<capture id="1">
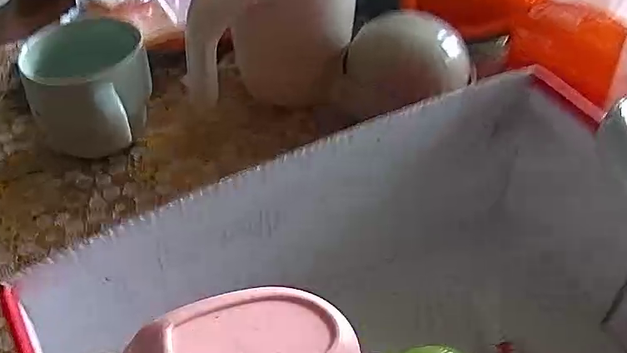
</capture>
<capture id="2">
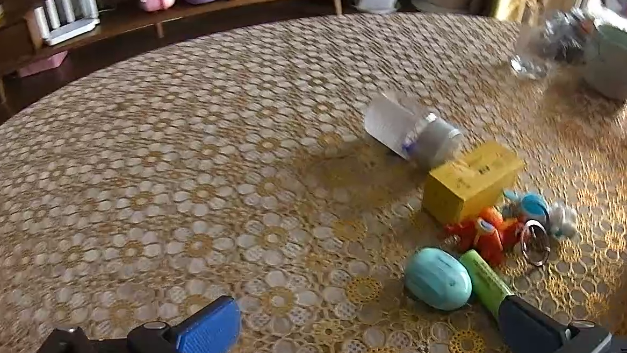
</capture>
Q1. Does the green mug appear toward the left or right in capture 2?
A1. right

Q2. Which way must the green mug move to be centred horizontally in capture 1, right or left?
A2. right

